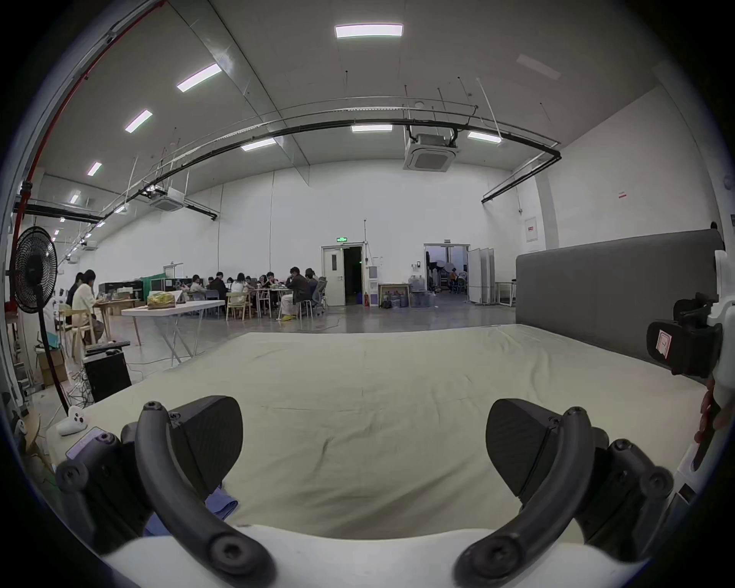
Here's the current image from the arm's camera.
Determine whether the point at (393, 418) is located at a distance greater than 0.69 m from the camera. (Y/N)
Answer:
N.
